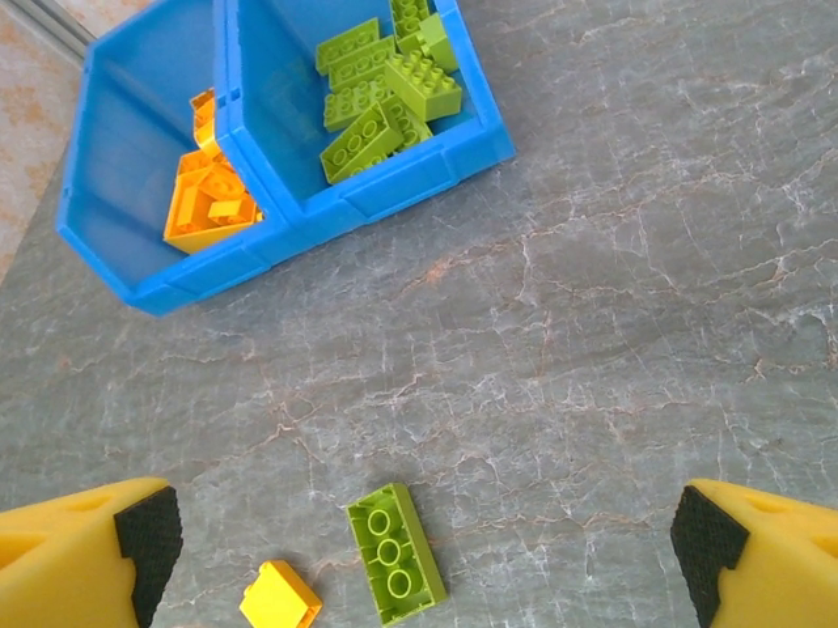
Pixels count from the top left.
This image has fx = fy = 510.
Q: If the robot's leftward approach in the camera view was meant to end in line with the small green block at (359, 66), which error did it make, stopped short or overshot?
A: stopped short
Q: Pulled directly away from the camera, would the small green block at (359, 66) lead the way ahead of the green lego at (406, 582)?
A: yes
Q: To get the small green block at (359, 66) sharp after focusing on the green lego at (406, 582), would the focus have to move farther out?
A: yes
